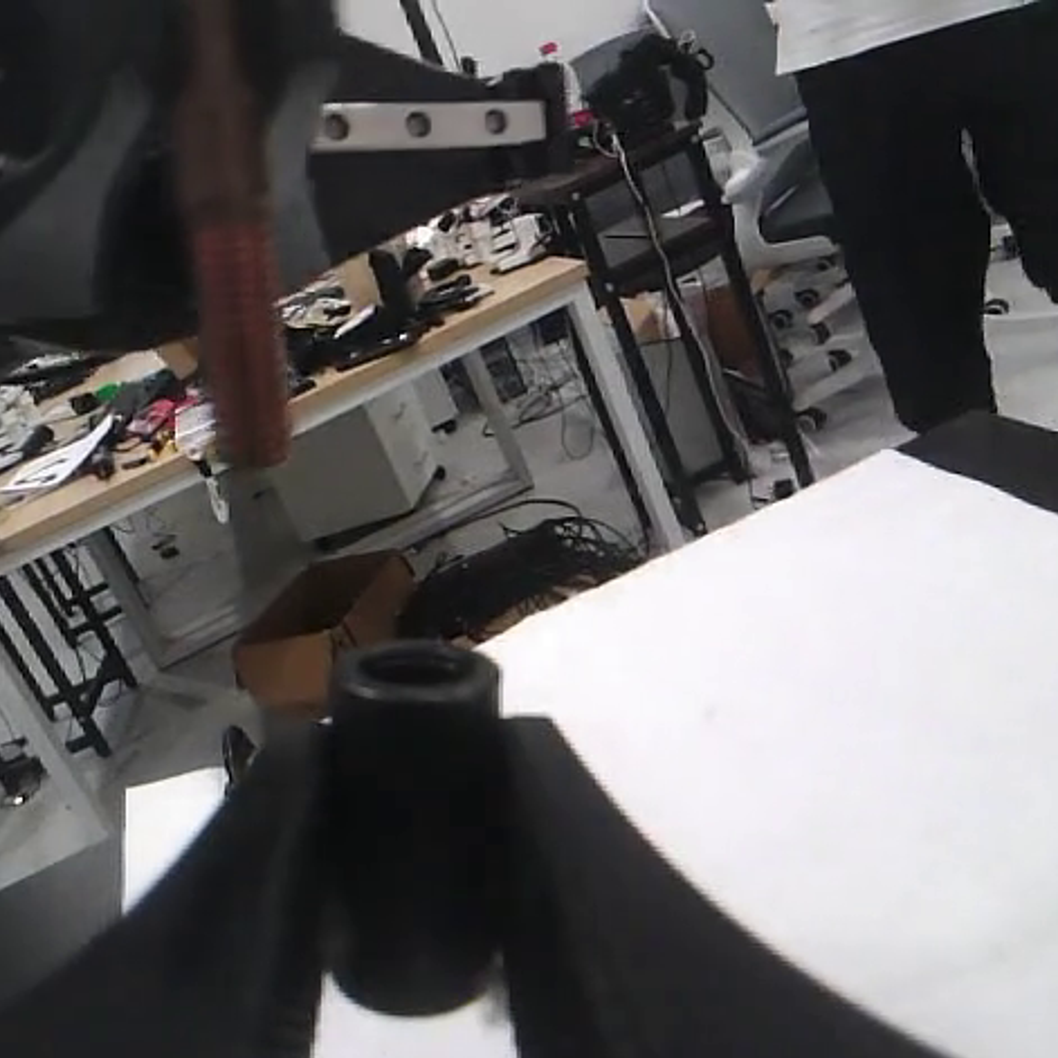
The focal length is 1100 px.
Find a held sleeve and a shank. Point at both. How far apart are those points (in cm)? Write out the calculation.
Held sleeve: at (414, 852), depth ≈ 10.4 cm
Shank: at (234, 270), depth ≈ 12.4 cm
Difference in the image plane ≈ 6.2 cm
Depth difference = 12.4 - 10.4 = 2.0 cm
Straight-line distance = sqrt(difference in the image plane^2 + depth difference^2) = sqrt(6.2^2 + 2.0^2) = 6.5 cm
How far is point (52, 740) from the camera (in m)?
2.054
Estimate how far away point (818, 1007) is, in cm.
6.7
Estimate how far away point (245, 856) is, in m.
0.086
